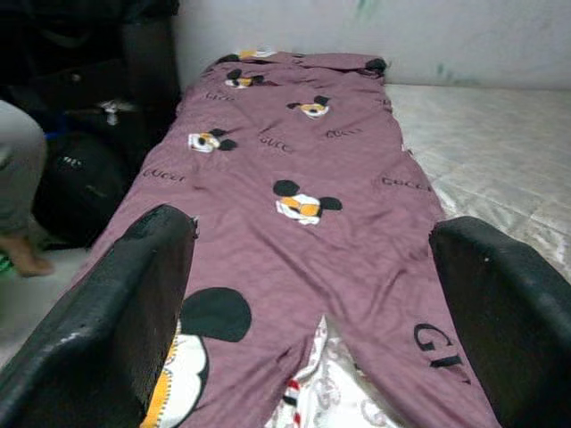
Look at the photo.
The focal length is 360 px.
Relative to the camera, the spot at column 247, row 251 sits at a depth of 0.607 meters.
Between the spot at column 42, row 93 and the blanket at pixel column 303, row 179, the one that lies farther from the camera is the spot at column 42, row 93.
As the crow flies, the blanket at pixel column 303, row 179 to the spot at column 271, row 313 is 0.349 meters.
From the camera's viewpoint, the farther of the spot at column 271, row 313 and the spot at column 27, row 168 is the spot at column 27, row 168.
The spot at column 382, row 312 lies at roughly 0.509 meters from the camera.
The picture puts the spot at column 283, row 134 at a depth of 0.947 meters.
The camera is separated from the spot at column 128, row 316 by 0.062 meters.
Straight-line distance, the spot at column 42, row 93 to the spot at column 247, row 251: 0.905 meters.
